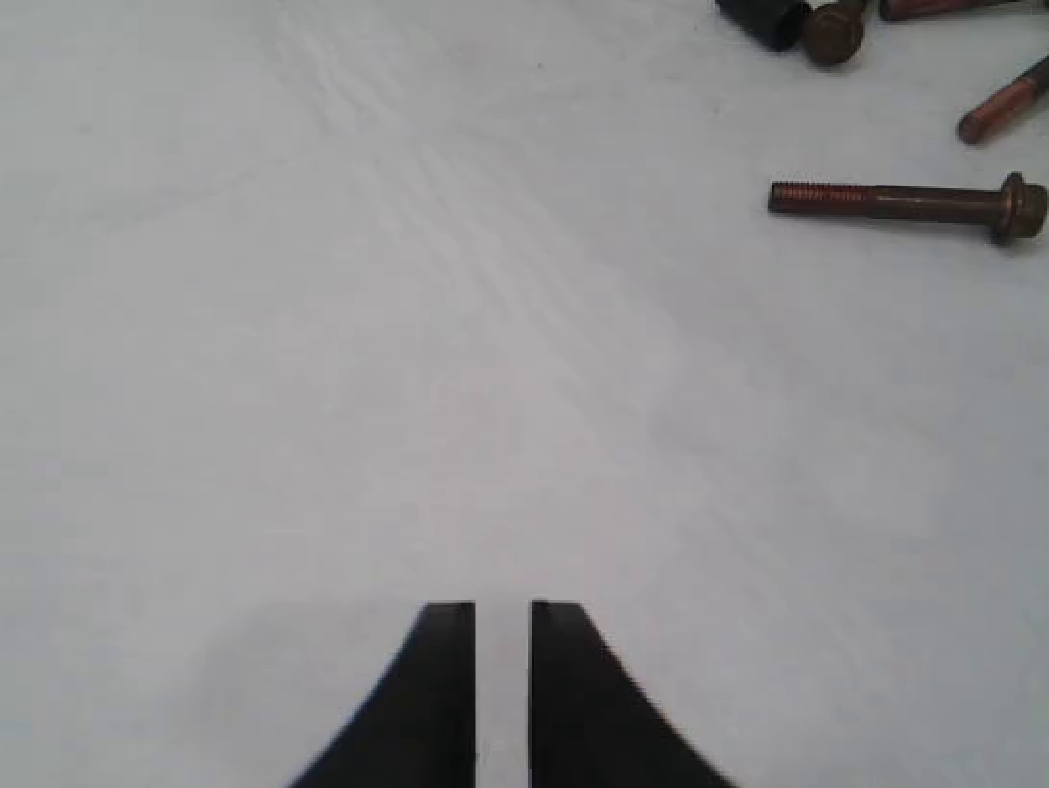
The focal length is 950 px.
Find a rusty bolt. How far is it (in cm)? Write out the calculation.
Position in the image: (830, 39)
Edges: (802, 33), (863, 33)
Span in the image = 863 - 802 = 61 px
Physical span ≈ 1.9 cm
Distance from the camera = focal length × physical span / span in the image = 950 × 1.9 / 61 = 29.6 cm
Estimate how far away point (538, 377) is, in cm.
24.3
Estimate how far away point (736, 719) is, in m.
0.191
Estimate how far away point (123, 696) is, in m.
0.195
